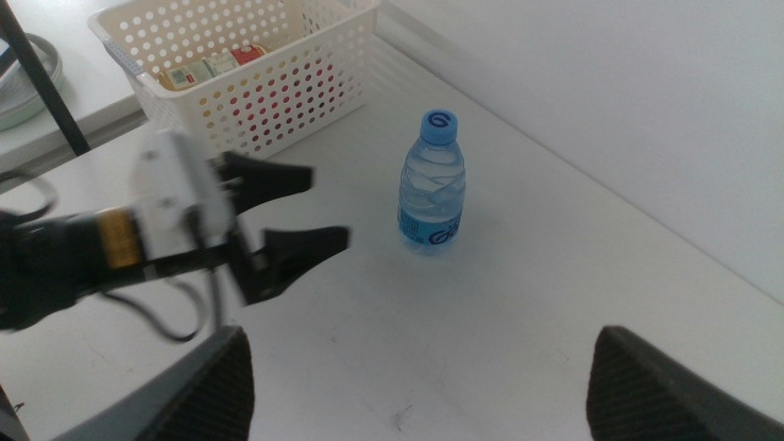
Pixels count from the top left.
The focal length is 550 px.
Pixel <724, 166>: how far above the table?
It's 0.117 m up.

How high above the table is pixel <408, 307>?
Its height is 0.000 m.

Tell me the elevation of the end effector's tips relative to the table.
The drop is 0.382 m.

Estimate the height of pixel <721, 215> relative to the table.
It's 0.064 m up.

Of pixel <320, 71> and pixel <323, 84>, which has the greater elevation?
Pixel <320, 71> is higher.

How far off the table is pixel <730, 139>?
Its height is 0.148 m.

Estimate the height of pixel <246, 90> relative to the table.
Its height is 0.122 m.

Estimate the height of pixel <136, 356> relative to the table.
Its height is 0.000 m.

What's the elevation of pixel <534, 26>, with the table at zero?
It's 0.149 m up.

